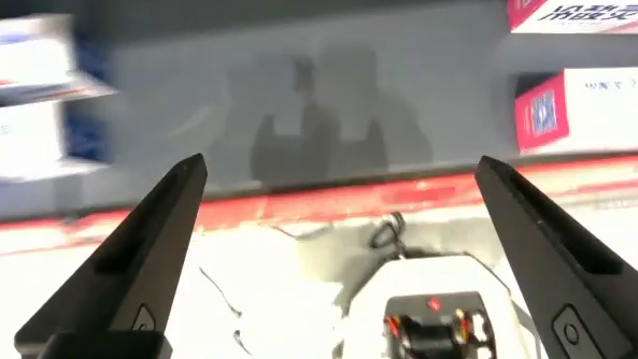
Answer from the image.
At what distance from the camera does the spot at [631, 176] appear? A rough figure will do.
28 cm
From the camera, how far is the spot at [515, 89]? A rough figure will do.
29 cm
The spot at [8, 62] from the spot at [433, 28], distance? A rough figure will do.
31 cm
depth of the spot at [433, 28]
A rough figure will do.
29 cm
Judge whether the spot at [291, 104] lies more than 60 cm away from the camera. Reply YES or NO.
NO
From the camera's point of view, which is nearer: the spot at [128, 164] or the spot at [76, 127]?
The spot at [76, 127]
What depth does the camera see the spot at [8, 62] at? A rough figure will do.
23 cm
What is the true 3D distance from the spot at [291, 104] to the spot at [631, 176]? A rough figure will do.
28 cm
